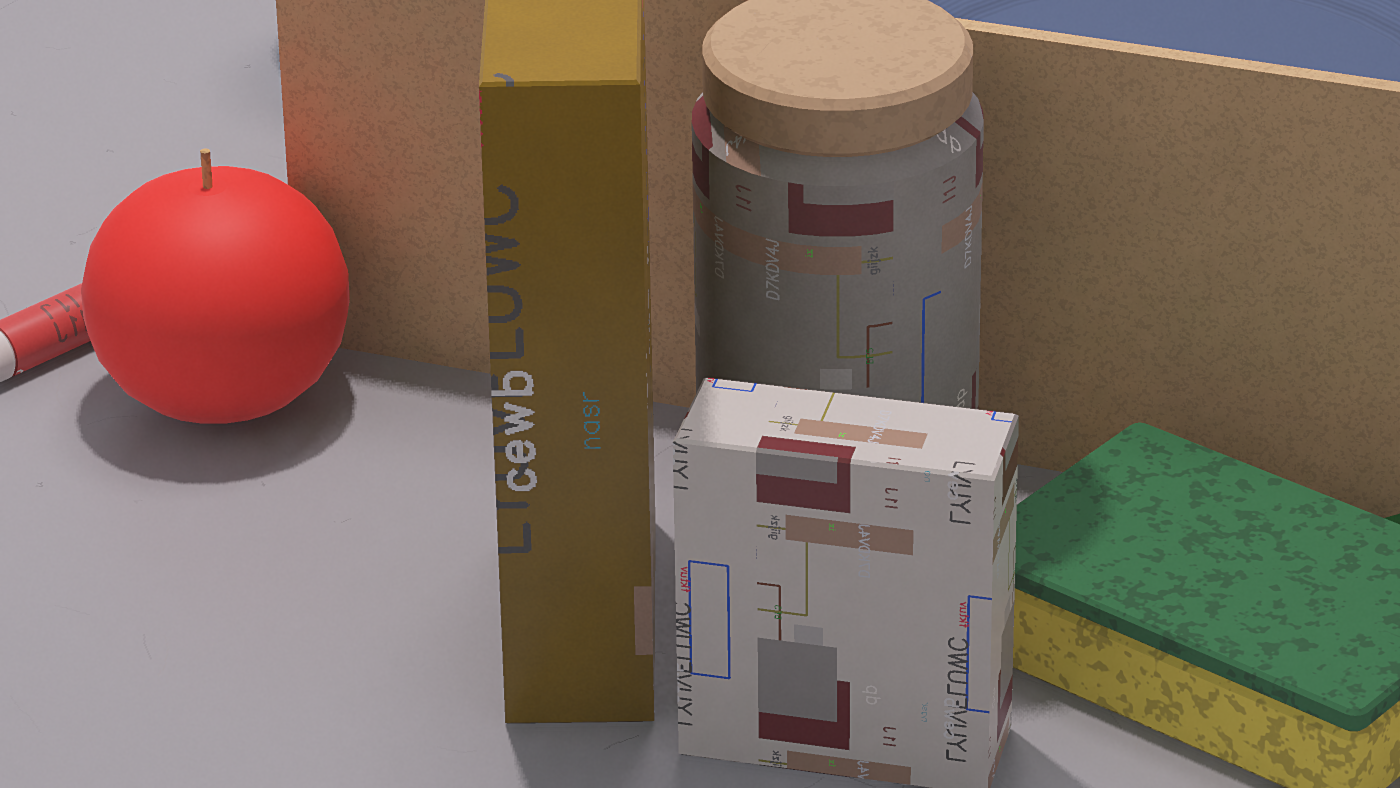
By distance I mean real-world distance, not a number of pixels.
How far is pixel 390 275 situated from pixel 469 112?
0.057 metres

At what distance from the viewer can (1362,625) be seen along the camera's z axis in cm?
110.9

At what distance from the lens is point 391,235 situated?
1.256 metres

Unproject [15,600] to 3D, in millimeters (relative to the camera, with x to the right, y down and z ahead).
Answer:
(-166, 50, 1178)

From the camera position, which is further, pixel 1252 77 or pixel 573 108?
pixel 1252 77

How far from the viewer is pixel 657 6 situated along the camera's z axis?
1194 millimetres

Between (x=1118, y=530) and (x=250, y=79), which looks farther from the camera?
(x=250, y=79)

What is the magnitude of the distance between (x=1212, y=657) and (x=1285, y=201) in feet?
0.408

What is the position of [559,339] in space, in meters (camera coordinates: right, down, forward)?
(-0.031, -0.012, 1.077)

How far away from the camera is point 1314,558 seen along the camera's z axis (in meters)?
1.133

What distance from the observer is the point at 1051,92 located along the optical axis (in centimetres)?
116.9

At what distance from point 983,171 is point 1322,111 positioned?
0.088 m

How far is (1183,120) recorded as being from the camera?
3.807 ft

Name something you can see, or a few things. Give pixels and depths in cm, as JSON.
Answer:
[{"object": "box", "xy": [570, 355], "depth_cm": 107.9}]

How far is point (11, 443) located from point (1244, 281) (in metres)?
0.316

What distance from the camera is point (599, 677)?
3.685ft

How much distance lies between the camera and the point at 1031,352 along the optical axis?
1.207 meters

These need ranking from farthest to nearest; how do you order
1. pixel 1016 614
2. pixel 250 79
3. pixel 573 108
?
pixel 250 79 > pixel 1016 614 > pixel 573 108
